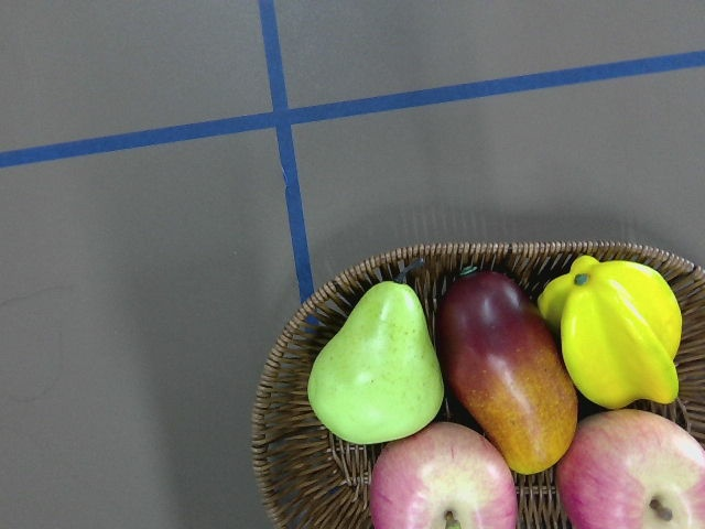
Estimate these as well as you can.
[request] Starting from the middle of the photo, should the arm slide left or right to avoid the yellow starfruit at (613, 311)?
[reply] Left
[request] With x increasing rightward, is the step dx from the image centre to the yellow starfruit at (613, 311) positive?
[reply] Yes
